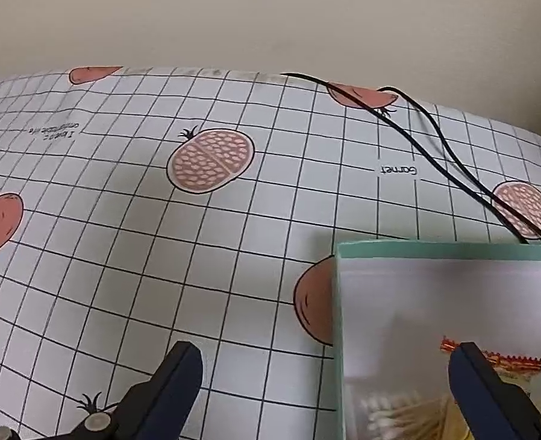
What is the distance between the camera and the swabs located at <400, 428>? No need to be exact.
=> 0.14m or so.
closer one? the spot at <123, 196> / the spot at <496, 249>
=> The spot at <496, 249>, by the look of it.
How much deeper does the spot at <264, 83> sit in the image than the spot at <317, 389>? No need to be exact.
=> 0.15m.
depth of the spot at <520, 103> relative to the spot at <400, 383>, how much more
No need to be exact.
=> Around 0.15m, I think.
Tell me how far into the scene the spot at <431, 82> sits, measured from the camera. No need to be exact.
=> Somewhere near 0.34m.
